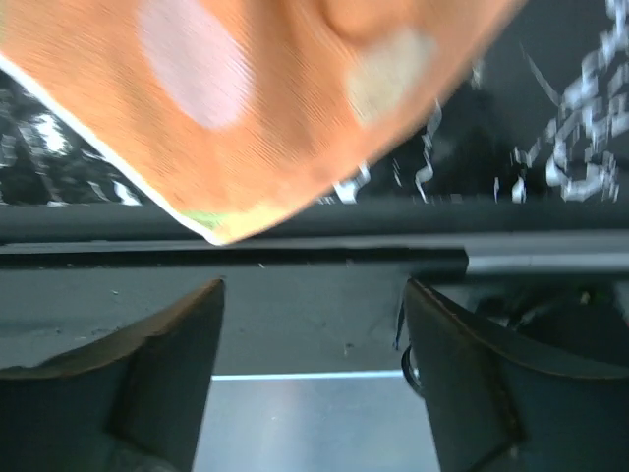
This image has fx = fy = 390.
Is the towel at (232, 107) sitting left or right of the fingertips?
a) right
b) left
b)
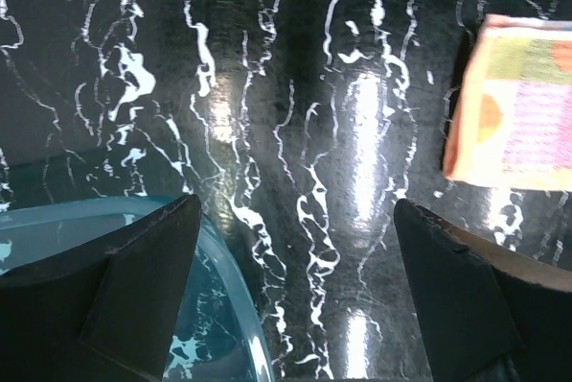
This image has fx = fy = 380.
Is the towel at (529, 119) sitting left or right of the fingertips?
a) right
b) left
a)
